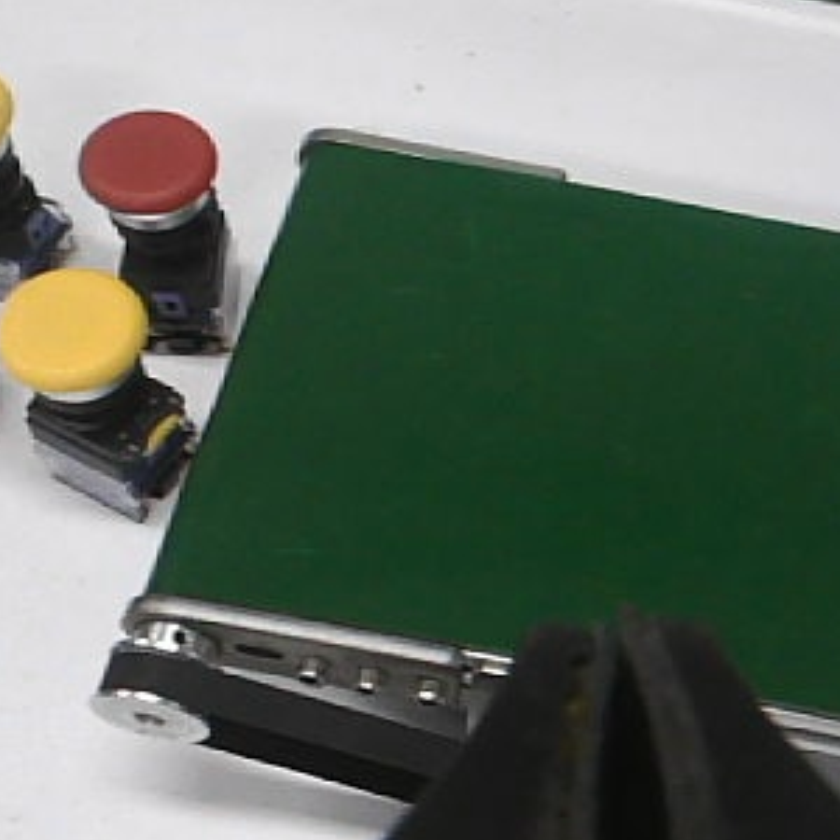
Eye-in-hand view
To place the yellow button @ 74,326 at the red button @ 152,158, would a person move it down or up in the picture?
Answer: up
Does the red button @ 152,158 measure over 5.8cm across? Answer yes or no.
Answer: no
